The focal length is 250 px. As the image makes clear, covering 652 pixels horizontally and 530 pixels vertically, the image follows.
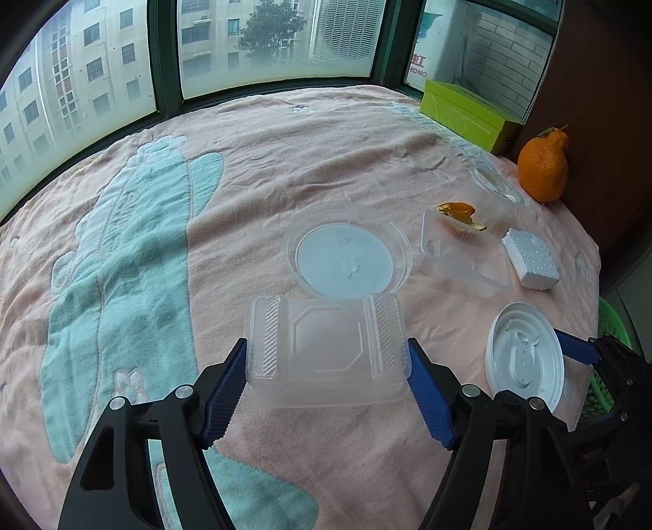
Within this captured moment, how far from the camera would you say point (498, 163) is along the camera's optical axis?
0.350 meters

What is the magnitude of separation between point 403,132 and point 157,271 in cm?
40.0

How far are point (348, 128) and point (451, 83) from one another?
2.664 ft

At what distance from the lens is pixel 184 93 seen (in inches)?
13.88

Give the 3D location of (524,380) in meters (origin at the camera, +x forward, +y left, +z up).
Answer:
(0.130, -0.147, -0.076)

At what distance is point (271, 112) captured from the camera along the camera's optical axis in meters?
0.355

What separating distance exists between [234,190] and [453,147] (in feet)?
1.234

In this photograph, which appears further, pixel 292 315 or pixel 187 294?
pixel 187 294

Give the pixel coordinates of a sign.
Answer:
(419,67)

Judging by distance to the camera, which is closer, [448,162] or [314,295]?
[314,295]

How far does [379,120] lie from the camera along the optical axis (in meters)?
0.380

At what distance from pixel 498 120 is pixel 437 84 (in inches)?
6.47

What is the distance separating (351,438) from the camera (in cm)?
12.0

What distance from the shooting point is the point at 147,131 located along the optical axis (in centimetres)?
31.0

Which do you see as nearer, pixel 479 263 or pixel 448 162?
pixel 479 263

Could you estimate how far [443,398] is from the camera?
0.231 ft

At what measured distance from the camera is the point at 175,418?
5.8 cm

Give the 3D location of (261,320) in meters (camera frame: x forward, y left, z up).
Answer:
(0.110, 0.029, -0.019)
